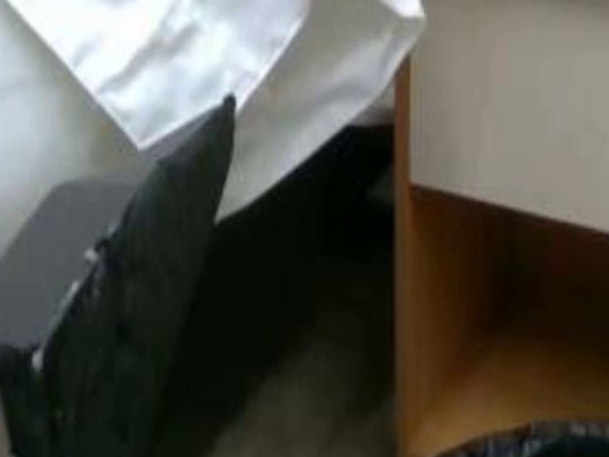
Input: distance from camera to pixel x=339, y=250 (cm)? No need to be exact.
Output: 108 cm
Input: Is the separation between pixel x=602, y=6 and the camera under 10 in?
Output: No
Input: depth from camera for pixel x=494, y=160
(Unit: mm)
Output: 537 mm
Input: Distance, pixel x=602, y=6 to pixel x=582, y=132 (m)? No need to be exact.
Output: 0.07 m
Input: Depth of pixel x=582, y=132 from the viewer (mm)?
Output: 491 mm
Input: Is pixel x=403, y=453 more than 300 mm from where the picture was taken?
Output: Yes
